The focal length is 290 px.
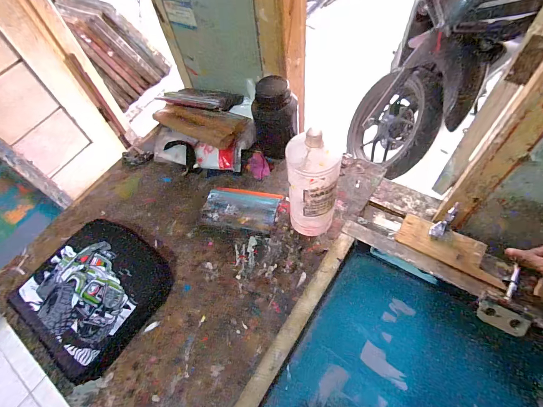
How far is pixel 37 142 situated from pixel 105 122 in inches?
13.39

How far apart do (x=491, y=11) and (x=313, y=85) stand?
1.947m

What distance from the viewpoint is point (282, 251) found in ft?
1.889

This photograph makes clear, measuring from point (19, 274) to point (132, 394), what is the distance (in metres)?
0.413

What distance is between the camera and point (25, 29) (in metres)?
1.098

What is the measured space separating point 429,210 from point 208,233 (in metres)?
0.561

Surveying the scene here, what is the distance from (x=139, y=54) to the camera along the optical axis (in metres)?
1.902

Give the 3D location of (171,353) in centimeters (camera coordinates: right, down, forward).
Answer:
(-17.5, 26.3, 48.5)

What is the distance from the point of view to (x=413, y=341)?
46.7cm

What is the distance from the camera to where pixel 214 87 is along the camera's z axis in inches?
31.56

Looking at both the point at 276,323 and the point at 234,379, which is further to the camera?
the point at 276,323

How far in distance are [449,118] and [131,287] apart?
1.124 meters

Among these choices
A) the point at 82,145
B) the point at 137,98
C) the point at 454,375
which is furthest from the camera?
the point at 137,98

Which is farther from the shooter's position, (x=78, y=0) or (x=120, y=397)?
(x=78, y=0)

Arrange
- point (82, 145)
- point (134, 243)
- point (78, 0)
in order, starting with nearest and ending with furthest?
point (134, 243)
point (82, 145)
point (78, 0)

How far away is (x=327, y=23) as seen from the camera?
2476mm

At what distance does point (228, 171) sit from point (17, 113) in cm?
116.7

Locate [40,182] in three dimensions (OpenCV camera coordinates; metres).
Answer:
(-0.978, -0.087, 1.177)

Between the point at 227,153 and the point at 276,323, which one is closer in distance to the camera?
the point at 276,323

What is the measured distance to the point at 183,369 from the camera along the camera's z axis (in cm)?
46.8

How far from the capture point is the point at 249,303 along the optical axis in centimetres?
52.3

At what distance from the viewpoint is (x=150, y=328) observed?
1.676 ft

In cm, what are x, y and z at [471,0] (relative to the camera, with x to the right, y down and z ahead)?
(55.0, -55.7, 88.2)
